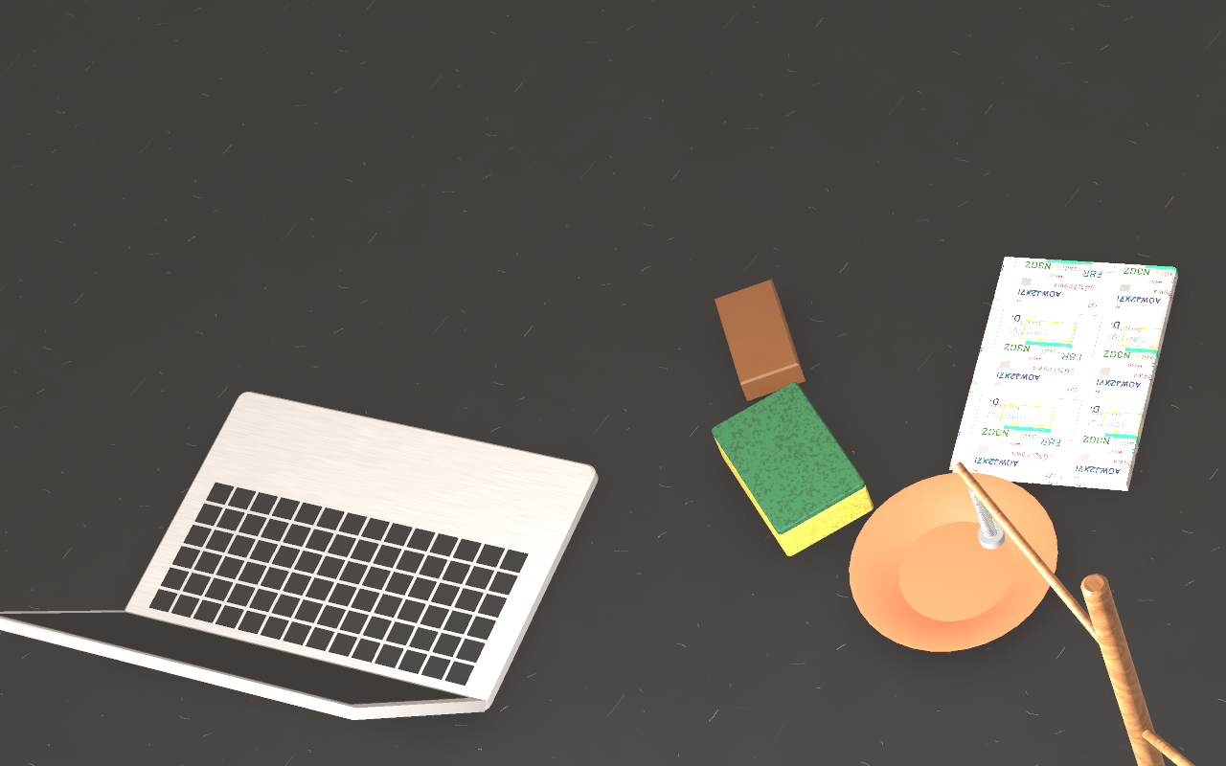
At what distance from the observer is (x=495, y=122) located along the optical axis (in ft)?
10.003

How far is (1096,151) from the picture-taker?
9.434ft

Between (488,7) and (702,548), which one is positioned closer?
(702,548)

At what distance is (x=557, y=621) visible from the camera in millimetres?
2762

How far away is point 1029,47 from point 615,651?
0.578 meters

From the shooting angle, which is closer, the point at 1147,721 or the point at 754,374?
the point at 1147,721

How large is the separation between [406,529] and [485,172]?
33.4 centimetres

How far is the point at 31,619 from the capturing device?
270.2 cm

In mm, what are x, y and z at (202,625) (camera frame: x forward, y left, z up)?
(2828, 295, -174)

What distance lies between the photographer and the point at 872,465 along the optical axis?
9.080 ft

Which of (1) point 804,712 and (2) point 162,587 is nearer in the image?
(1) point 804,712

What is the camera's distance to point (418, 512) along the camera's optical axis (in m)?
2.835

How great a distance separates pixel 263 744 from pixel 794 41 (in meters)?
0.688

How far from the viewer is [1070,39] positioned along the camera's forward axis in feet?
9.656

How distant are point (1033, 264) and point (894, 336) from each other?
11.2 centimetres

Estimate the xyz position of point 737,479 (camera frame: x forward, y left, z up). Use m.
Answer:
(2.783, -0.088, -0.068)

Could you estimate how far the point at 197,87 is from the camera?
10.353 feet
